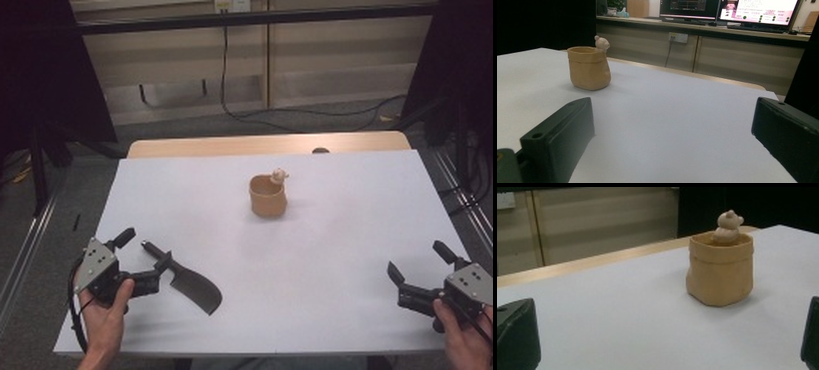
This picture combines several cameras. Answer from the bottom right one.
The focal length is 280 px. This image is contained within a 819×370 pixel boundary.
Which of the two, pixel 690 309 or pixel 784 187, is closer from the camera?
pixel 690 309

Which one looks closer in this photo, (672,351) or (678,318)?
(672,351)

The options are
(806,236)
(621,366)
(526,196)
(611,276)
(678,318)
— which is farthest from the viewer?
(526,196)

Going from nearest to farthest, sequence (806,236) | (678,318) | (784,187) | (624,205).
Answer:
(678,318), (806,236), (784,187), (624,205)

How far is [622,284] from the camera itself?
0.399 meters

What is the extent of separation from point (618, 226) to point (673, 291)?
1.383m

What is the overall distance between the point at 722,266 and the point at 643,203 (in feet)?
4.929

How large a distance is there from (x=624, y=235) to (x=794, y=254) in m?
1.327

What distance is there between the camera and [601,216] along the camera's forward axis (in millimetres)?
1612

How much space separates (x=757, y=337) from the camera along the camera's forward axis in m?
0.296

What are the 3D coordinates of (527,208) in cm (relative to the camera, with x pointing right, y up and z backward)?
(-63.6, 33.9, -134.3)

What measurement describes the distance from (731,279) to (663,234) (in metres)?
1.631

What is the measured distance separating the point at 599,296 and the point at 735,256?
0.577ft

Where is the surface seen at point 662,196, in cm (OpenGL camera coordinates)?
(2.2, 51.6, -181.4)

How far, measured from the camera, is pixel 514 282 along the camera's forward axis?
44.6 centimetres

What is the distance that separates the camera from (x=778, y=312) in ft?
1.129

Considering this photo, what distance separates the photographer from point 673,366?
25.3 cm

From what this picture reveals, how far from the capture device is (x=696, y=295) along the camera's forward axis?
0.356 meters

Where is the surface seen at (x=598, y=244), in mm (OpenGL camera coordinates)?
(-356, 199, -1667)

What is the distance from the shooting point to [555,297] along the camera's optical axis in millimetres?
359

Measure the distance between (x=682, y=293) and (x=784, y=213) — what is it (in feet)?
2.941

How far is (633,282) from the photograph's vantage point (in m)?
0.405

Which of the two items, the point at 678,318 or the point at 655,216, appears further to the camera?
the point at 655,216
